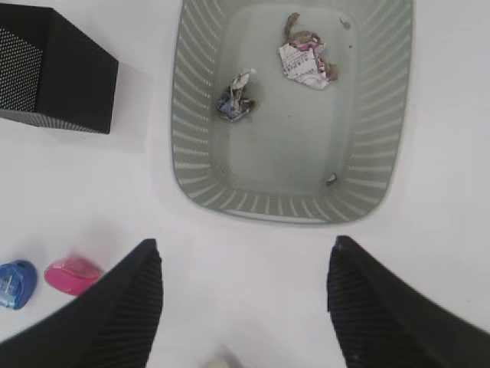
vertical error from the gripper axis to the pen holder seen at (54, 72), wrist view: up: 3 cm
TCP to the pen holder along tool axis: 16 cm
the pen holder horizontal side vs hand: left
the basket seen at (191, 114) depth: 30 cm
